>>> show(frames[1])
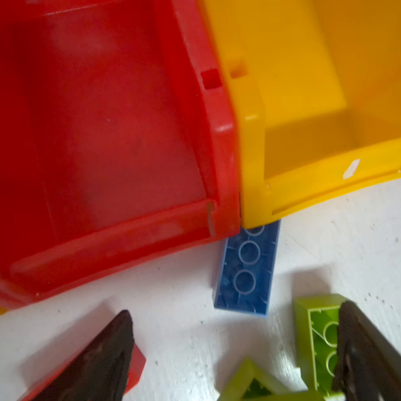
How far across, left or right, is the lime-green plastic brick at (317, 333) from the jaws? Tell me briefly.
2.4 inches to the right, more or less.

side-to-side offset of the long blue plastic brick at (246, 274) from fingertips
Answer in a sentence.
It comes to 0.7 inches to the right.

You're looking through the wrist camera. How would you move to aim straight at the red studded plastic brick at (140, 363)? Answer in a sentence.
The offset is 1.8 inches to the left and 2.3 inches down.

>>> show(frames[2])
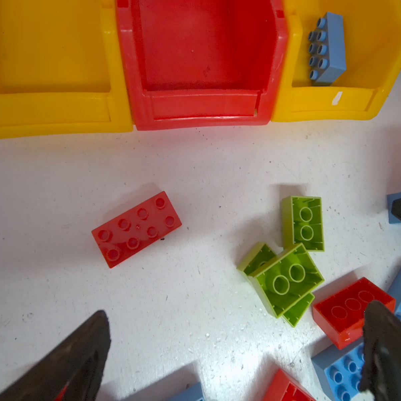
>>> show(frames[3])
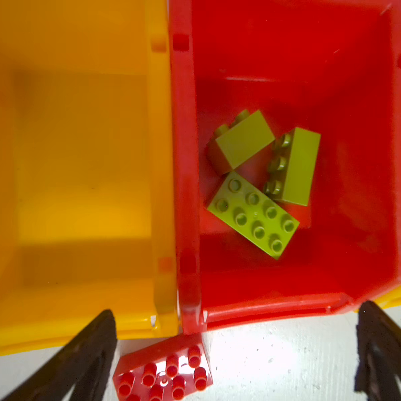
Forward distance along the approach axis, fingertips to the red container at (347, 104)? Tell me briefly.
3.5 inches along the approach axis.

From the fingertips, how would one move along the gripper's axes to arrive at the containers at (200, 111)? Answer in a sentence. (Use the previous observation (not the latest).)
It needs 0.5 inches to the left, 2.5 inches up and 5.5 inches forward.

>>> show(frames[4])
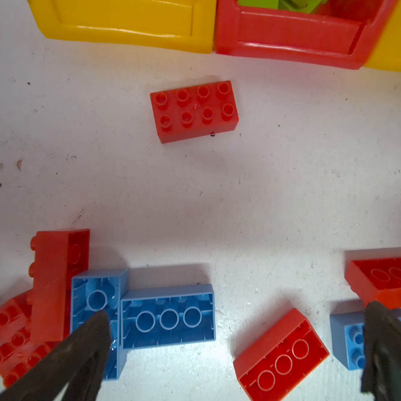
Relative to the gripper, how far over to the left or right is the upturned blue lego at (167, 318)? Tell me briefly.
About 1.3 inches to the left.

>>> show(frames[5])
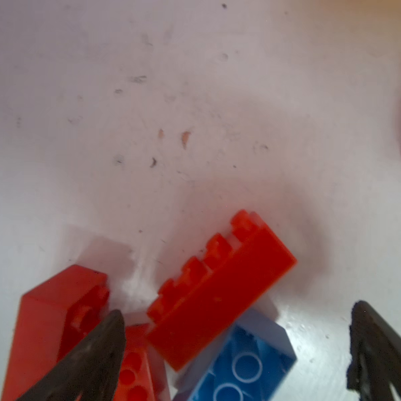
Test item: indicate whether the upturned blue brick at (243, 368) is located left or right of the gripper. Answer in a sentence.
The answer is right.

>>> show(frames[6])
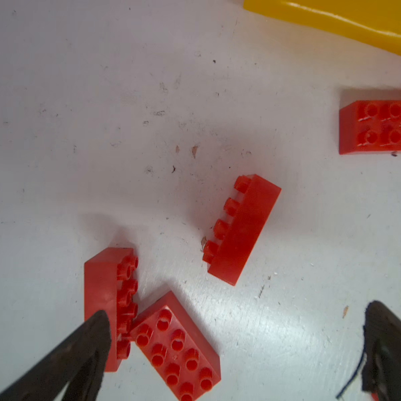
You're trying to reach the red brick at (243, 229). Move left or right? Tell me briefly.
The red brick at (243, 229)? right.

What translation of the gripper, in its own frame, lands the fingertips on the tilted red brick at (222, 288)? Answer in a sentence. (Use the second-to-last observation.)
You'd move 0.1 inches to the right, 0.7 inches up and 0.1 inches forward.

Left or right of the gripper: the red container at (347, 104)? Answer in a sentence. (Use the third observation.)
I'd say right.

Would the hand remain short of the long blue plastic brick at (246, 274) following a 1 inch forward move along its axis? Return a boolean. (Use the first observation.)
True

